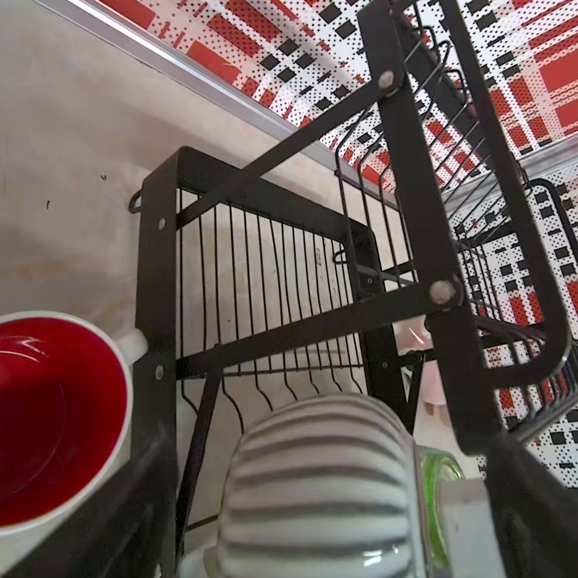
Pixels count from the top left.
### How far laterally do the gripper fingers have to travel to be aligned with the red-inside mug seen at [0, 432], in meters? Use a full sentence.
The left-right offset of the red-inside mug seen at [0, 432] with respect to the end effector is 0.180 m left.

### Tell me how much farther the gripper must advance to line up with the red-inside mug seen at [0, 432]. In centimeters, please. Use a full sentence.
The gripper's remaining advance to be level with the red-inside mug seen at [0, 432] is 8.1 cm.

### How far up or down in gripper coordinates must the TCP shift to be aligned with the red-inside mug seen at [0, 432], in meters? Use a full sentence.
The TCP, moving up or down in the end effector's frame to center on the red-inside mug seen at [0, 432], needs to go 0.095 m down.

